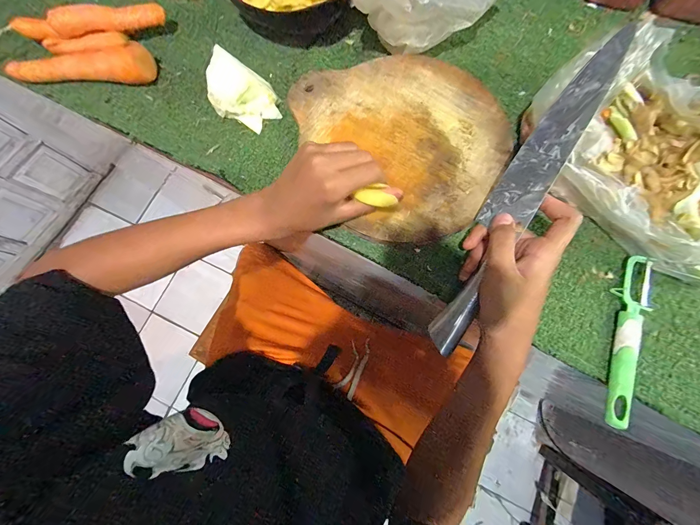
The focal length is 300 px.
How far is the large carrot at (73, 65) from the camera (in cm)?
37.6
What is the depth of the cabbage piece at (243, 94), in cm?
35.1
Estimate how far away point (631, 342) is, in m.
0.287
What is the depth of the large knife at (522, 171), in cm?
28.2
